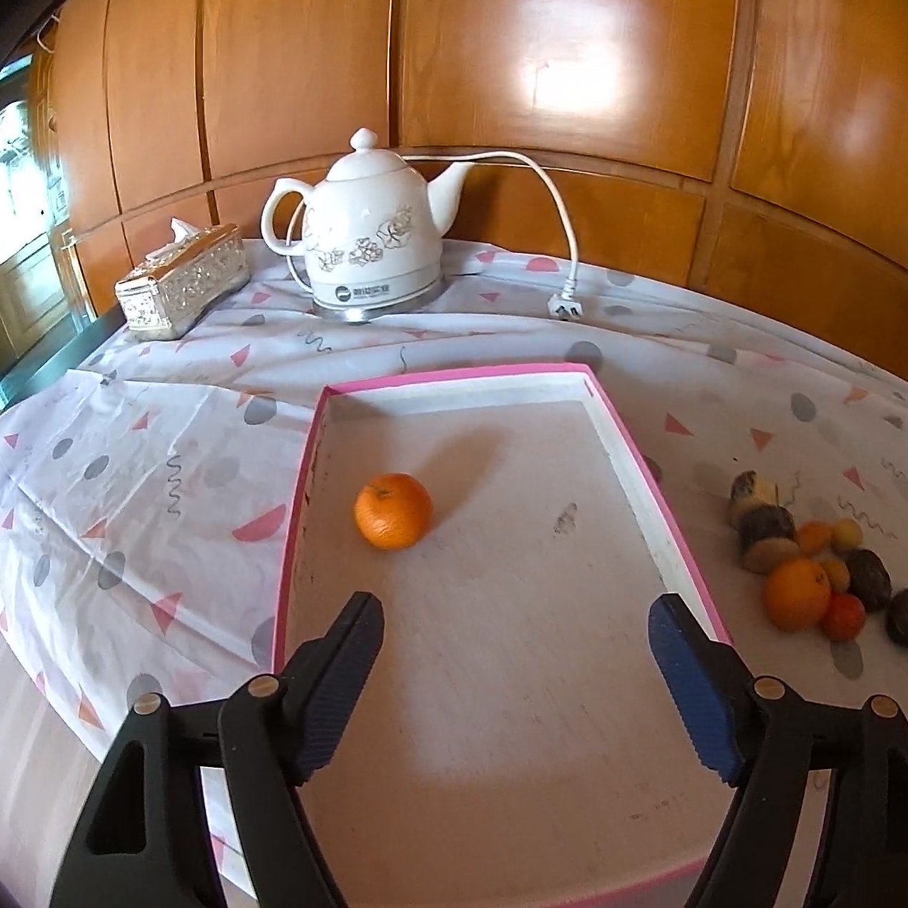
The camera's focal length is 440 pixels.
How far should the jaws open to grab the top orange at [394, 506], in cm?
3.9 centimeters.

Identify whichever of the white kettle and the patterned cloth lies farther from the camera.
The white kettle.

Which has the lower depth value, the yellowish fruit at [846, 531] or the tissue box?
The yellowish fruit.

